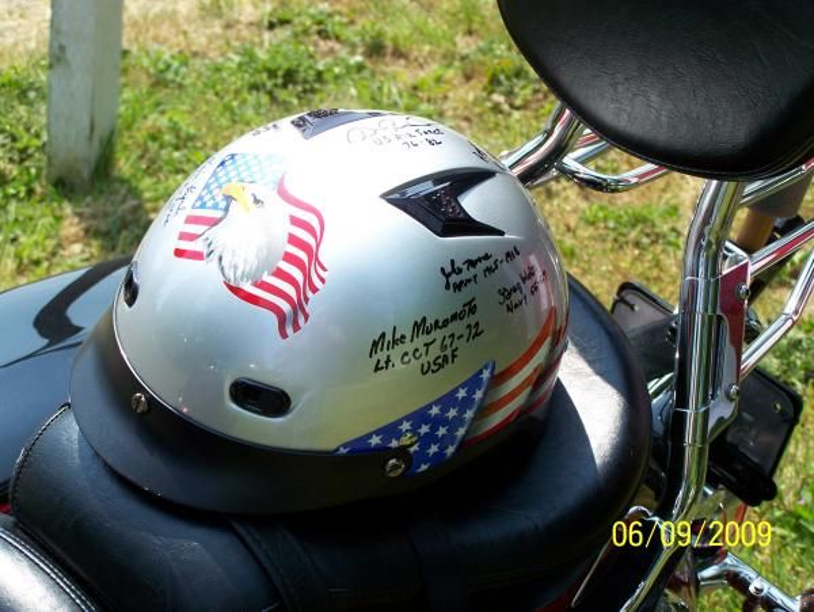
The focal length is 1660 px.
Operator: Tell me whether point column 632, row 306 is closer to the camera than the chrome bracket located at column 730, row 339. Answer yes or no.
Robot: No
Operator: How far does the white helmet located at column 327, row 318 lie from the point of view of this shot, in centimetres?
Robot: 96.2cm
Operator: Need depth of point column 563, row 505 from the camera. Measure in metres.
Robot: 1.038m
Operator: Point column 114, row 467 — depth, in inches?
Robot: 38.4in
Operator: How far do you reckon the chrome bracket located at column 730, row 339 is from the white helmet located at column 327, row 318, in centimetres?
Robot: 29.9cm
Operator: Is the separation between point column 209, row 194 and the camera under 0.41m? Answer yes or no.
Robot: No
